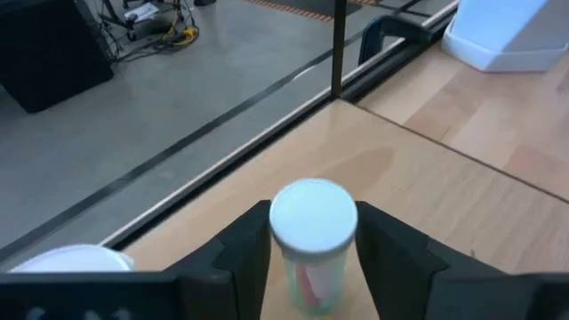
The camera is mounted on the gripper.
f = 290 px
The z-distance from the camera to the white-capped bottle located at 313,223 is 9.0 cm.
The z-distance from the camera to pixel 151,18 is 233.5 cm.
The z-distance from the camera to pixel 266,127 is 152.5 cm.
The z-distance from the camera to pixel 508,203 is 15.4 cm.
